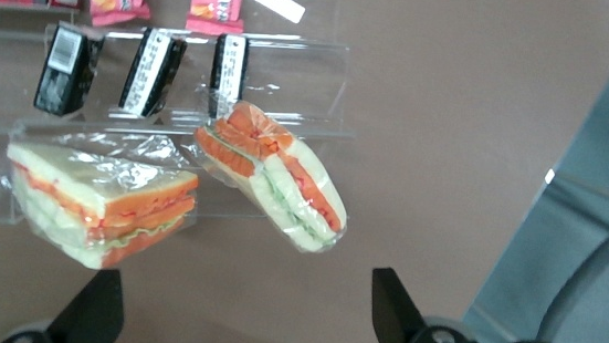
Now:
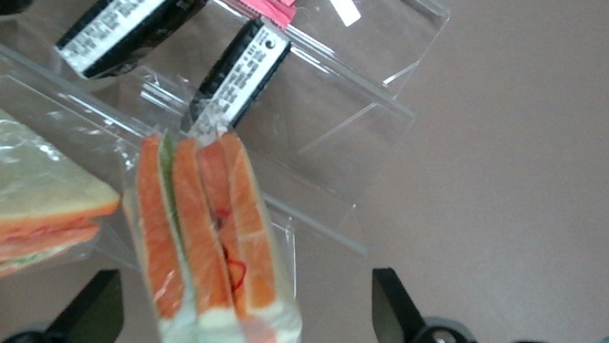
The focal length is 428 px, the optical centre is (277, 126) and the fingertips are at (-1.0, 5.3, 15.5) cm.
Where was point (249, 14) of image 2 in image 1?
[215, 37]
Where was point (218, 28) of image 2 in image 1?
[200, 59]
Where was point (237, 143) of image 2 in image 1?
[246, 104]
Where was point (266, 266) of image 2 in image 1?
[286, 134]
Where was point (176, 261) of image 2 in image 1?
[244, 157]
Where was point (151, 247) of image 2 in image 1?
[228, 163]
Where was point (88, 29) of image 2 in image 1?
[133, 88]
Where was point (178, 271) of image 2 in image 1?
[247, 159]
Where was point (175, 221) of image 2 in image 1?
[233, 148]
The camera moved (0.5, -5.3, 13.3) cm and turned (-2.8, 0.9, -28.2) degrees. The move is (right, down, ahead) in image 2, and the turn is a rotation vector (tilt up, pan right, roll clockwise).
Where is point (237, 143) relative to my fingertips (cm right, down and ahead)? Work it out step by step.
Match in image 1: (246, 104)
Lens distortion: small
Corrected for the turn = (246, 104) rotated by (2.8, -0.9, 28.2) degrees = (259, 70)
Shift in y = 70 - 143 = -73 px
Pixels from centre = 70 - 126 = -56 px
Depth = (focal length · move down - pixels from centre · move ahead) / shift = (428 · (-5.3) - (-56) · 13.3) / (-73) = (-2268.4 - (-744.8)) / (-73) = -1523.6 / (-73) = 20.9 cm
Right of the camera = (x - centre x) · depth / focal length = (237 - 277) · 20.9 / 428 = -2.0 cm
Down from the camera = (y - centre y) · depth / focal length = (143 - 126) · 20.9 / 428 = 0.8 cm
Offset = (right, down, depth) - fingertips = (-2.0, 0.8, 20.9) - (-1.0, 5.3, 15.5) = (-1.0, -4.5, 5.4) cm
Between the fingers? no
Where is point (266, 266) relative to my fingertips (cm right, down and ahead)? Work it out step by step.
Match in image 1: (286, 134)
Lens distortion: small
Corrected for the turn = (286, 134) rotated by (2.8, -0.9, 28.2) degrees = (280, 116)
Shift in y = 116 - 266 = -150 px
Pixels from centre = 116 - 126 = -10 px
Depth = (focal length · move down - pixels from centre · move ahead) / shift = (428 · (-5.3) - (-10) · 13.3) / (-150) = (-2268.4 - (-133)) / (-150) = -2135.4 / (-150) = 14.2 cm
Right of the camera = (x - centre x) · depth / focal length = (266 - 277) · 14.2 / 428 = -0.4 cm
Down from the camera = (y - centre y) · depth / focal length = (266 - 126) · 14.2 / 428 = 4.6 cm
Offset = (right, down, depth) - fingertips = (-0.4, 4.6, 14.2) - (-1.0, 5.3, 15.5) = (0.6, -0.7, -1.3) cm
Between the fingers? yes
